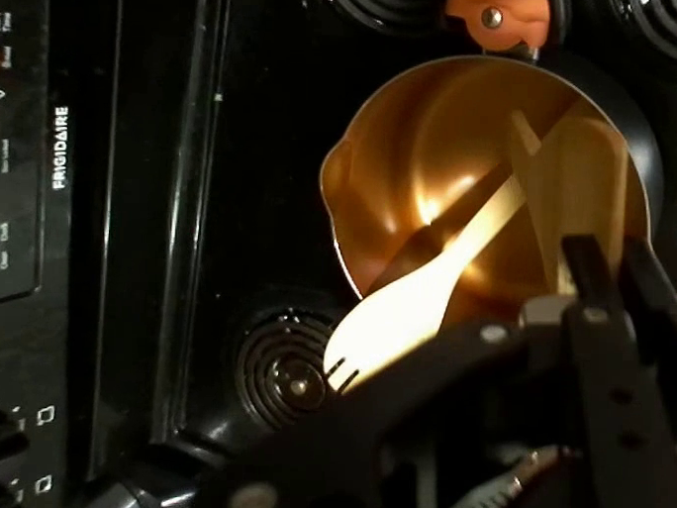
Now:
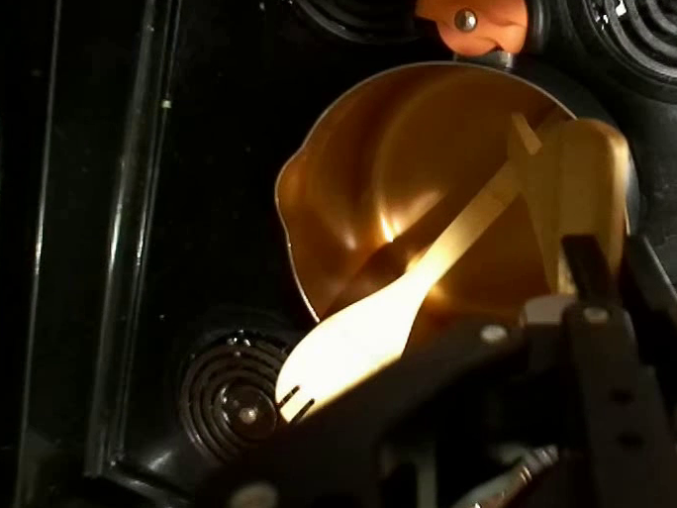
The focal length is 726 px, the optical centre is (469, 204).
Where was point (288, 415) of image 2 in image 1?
[335, 385]
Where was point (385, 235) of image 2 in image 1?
[423, 218]
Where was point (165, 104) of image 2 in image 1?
[217, 97]
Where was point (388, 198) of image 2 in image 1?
[426, 183]
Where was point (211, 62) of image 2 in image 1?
[258, 58]
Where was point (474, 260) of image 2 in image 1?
[507, 243]
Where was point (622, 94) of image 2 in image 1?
[646, 80]
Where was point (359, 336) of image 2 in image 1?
[397, 313]
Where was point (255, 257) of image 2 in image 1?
[302, 240]
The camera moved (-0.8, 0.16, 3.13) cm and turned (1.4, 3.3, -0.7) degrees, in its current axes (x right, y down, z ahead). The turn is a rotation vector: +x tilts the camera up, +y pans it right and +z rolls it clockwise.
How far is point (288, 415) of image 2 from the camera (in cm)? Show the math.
Match in image 1: (335, 385)
Lens distortion: small
Without the rotation = (335, 385) rotated by (-1.4, -3.3, 0.7) degrees = (288, 404)
Disparity in y = 404 - 415 = -11 px
Pixels from centre = 404 - 204 = 200 px
Depth = (focal length · move down - pixels from centre · move ahead) / disparity = (726 · 0.16 - 200 · 3.13) / (-11) = (116.16 - 626) / (-11) = -509.84 / (-11) = 46.3 cm
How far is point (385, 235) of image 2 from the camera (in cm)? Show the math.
Match in image 1: (423, 218)
Lens distortion: small
Without the rotation = (423, 218) rotated by (-1.4, -3.3, 0.7) degrees = (380, 235)
Disparity in x = 380 - 385 = -5 px, too small to triangulate
Estimated depth ≈ 60.1 cm
